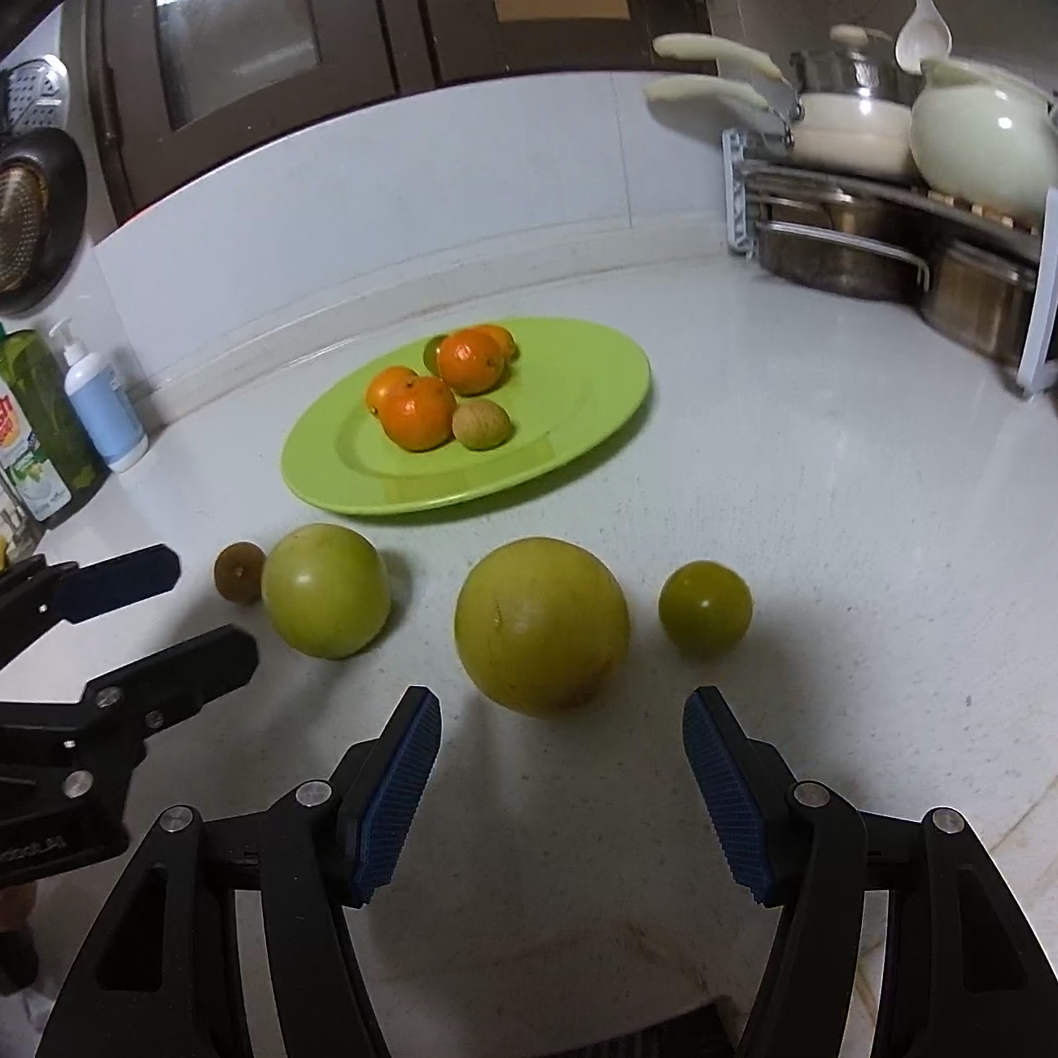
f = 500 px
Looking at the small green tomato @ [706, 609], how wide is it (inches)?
1.2 inches
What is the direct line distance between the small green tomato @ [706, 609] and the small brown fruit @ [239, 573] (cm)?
19.3 centimeters
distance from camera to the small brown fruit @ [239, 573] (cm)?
19.1 centimeters
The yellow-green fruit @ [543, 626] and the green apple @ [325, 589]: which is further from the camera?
The green apple
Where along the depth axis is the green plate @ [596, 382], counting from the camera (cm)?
26.9 centimeters
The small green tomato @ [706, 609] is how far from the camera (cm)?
14.2 centimeters
